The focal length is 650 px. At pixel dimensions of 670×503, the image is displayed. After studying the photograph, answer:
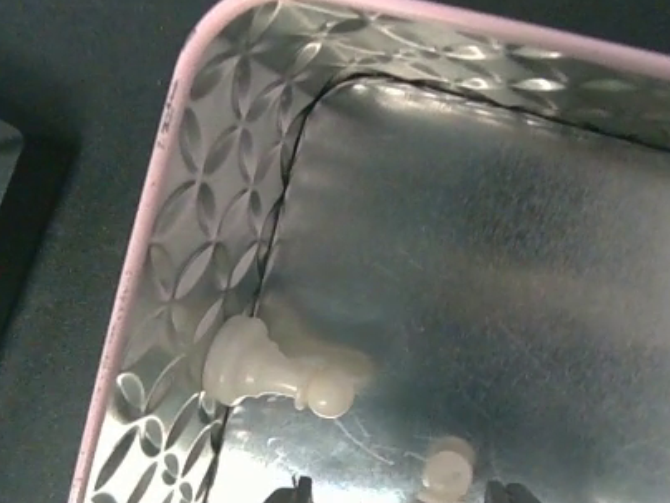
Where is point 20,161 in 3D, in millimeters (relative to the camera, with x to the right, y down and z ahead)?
(-56, -16, 122)

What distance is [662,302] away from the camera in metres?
0.103

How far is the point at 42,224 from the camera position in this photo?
5.27 inches

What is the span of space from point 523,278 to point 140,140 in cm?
7.7

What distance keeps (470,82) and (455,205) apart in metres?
0.023

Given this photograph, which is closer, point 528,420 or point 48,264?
point 528,420

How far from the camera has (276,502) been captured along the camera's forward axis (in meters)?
0.082

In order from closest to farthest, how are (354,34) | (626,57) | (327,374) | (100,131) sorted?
(626,57), (354,34), (327,374), (100,131)

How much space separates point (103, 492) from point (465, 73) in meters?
0.075

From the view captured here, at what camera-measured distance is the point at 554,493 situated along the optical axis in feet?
0.358

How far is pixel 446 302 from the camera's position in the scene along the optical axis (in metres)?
0.113

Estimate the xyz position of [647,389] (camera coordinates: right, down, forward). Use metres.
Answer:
(0.053, 0.023, 0.105)

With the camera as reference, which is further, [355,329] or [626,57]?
[355,329]

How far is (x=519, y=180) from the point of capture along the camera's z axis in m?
0.109

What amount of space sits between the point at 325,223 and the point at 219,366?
0.032m

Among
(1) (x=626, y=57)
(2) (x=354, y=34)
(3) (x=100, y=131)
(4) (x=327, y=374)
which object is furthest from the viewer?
(3) (x=100, y=131)

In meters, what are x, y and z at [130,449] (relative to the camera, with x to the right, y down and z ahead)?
(-0.028, 0.027, 0.089)

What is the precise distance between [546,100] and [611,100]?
0.013m

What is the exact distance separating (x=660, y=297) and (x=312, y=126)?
0.066 metres

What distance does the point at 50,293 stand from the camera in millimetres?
136

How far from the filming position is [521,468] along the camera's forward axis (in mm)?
110

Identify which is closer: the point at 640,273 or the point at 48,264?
the point at 640,273

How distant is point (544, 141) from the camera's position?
0.107 meters
